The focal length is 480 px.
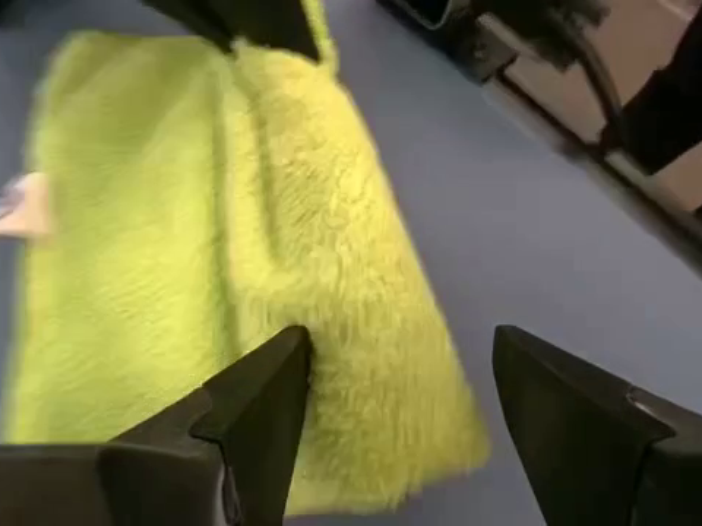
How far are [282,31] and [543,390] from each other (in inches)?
5.38

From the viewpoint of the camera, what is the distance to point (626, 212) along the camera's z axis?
173 millimetres

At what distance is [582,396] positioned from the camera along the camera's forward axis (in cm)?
7.0

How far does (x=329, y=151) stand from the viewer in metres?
0.135

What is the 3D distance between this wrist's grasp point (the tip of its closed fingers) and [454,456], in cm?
2.9

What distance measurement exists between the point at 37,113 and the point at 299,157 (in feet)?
0.330

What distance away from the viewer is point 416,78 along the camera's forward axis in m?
0.188

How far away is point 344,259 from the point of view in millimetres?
121

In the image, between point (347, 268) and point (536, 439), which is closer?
point (536, 439)

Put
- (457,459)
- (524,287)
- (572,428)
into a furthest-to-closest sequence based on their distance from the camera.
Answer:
(524,287) > (457,459) > (572,428)

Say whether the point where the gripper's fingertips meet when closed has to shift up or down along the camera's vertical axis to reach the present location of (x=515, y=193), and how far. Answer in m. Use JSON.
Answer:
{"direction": "up", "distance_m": 0.046}

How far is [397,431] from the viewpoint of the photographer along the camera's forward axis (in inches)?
4.28

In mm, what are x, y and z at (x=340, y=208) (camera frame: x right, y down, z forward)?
(-3, -15, 127)

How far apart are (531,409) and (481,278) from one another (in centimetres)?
7.8

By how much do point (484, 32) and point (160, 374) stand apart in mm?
172

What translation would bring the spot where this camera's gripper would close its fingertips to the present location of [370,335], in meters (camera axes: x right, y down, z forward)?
(-0.007, -0.003, 0.005)

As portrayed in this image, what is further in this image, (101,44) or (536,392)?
(101,44)

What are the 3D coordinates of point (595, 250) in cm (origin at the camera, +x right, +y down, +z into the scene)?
(8.8, -0.4, 16.7)

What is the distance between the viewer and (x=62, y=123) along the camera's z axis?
0.520ft

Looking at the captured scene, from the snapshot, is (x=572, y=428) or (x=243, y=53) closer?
(x=572, y=428)

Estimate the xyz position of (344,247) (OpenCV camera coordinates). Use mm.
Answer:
(-2, -4, 122)

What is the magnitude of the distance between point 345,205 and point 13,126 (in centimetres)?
12.4

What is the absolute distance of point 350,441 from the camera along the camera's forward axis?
4.29 inches

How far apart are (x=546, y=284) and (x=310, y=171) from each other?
0.293ft

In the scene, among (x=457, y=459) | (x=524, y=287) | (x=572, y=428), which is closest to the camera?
(x=572, y=428)

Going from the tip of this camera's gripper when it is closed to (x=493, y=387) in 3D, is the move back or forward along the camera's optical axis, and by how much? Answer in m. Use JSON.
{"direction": "forward", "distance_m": 0.037}

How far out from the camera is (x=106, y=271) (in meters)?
0.143
